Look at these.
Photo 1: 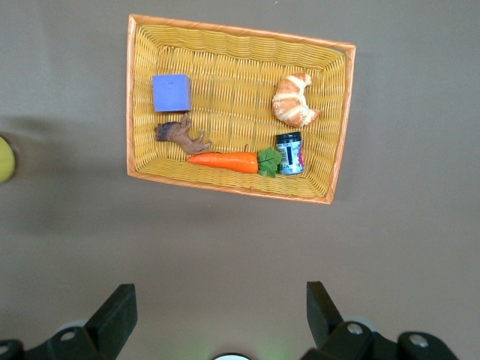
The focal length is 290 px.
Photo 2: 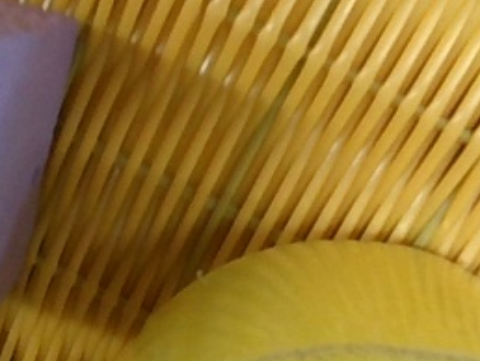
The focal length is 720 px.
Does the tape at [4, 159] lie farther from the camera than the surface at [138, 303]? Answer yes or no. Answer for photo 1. No
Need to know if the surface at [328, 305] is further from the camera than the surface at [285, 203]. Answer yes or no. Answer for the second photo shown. No
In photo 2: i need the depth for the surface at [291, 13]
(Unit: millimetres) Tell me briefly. The camera depth at the surface at [291, 13] is 147 millimeters.
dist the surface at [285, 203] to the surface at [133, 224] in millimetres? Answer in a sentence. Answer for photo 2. The surface at [285, 203] and the surface at [133, 224] are 34 millimeters apart.
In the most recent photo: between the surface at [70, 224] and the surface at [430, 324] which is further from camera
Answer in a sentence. Out of the surface at [70, 224] and the surface at [430, 324], the one further from the camera is the surface at [70, 224].
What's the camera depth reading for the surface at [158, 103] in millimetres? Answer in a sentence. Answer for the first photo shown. In camera coordinates, the surface at [158, 103] has a depth of 514 millimeters.
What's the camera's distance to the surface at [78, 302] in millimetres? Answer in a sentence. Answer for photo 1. Along the camera's viewing axis, the surface at [78, 302] is 654 millimeters out.
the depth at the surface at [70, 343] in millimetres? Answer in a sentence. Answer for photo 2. The distance from the camera to the surface at [70, 343] is 166 millimeters.
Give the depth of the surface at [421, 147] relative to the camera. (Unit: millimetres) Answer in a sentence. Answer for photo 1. The camera sees the surface at [421, 147] at a depth of 575 millimeters.
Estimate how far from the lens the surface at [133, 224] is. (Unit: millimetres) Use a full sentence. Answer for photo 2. The camera's distance to the surface at [133, 224] comes out to 159 millimeters.
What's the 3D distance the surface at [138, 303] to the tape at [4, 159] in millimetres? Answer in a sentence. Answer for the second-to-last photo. The actual distance between the surface at [138, 303] and the tape at [4, 159] is close to 403 millimeters.
